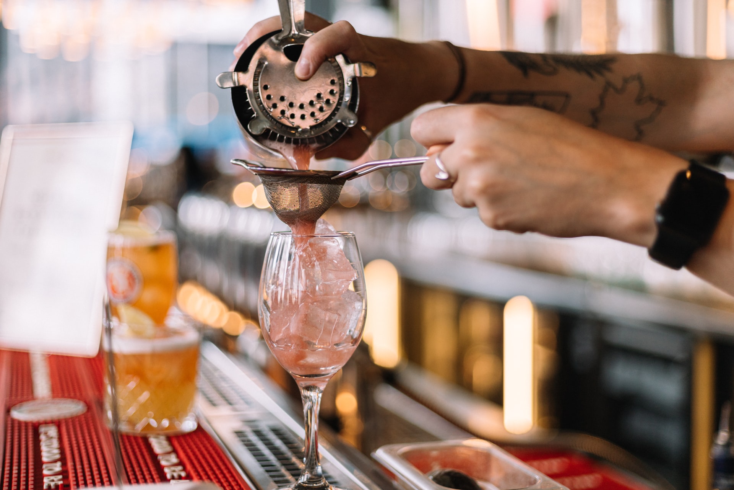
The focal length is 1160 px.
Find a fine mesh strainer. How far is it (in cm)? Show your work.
Pixel: (311, 187)
Endpoints: (266, 195), (426, 159)
Size in pixels = √((426 - 266)² + (195 - 159)²) = 164 px
Actual size ≈ 12.2 cm
Distance = focal length · actual size / size in pixels = 1160 · 12.2 / 164 = 86.3 cm
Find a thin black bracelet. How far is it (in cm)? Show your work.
Pixel: (461, 71)
Endpoints: (455, 99), (457, 47)
Size in pixels = √((457 - 455)² + (99 - 47)²) = 52 px
Actual size ≈ 4.7 cm
Distance = focal length · actual size / size in pixels = 1160 · 4.7 / 52 = 104.8 cm
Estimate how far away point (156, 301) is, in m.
1.05
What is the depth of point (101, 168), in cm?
111.3
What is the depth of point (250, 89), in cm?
88.3
